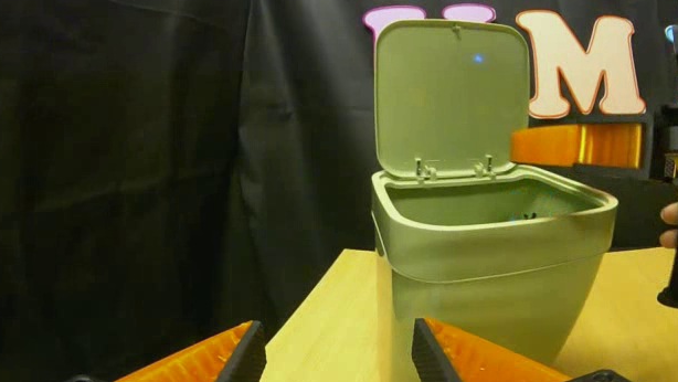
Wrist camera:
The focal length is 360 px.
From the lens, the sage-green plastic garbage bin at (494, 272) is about 22.8 cm away.
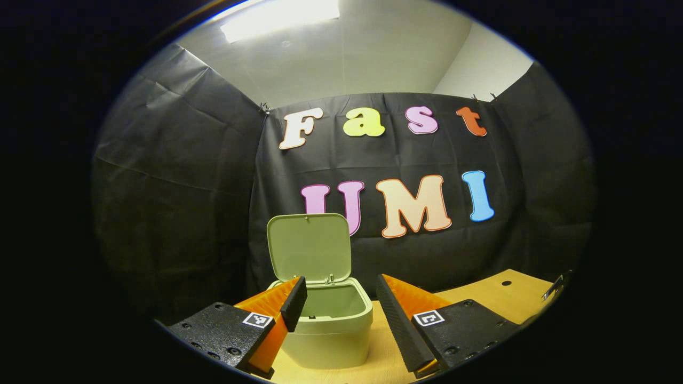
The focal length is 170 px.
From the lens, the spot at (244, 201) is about 85.4 cm away.
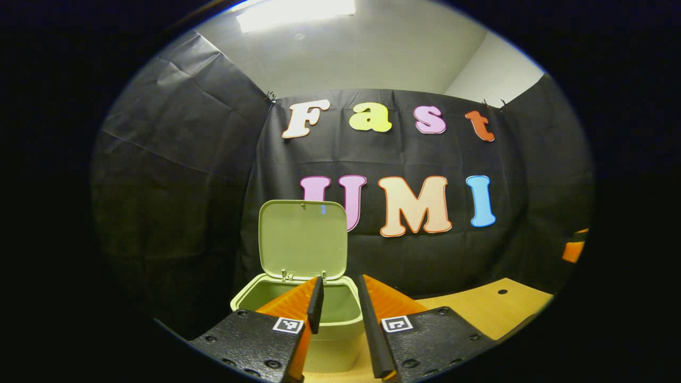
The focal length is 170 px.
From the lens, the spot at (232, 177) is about 75.3 cm away.
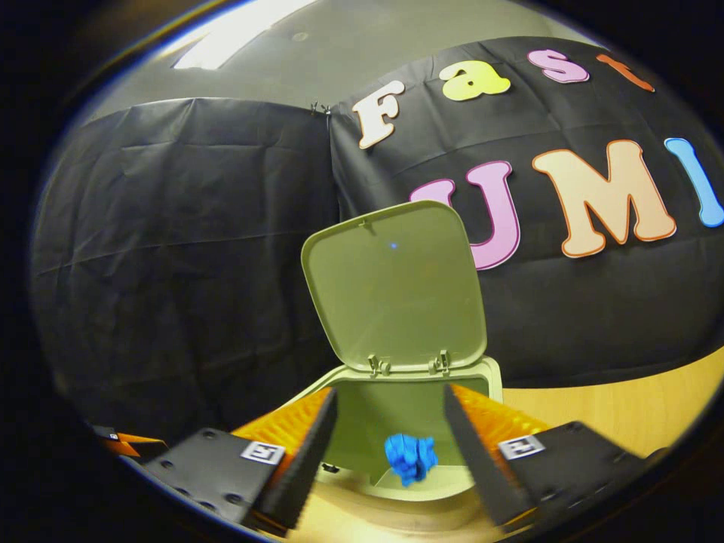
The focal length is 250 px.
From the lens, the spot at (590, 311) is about 42.4 cm away.
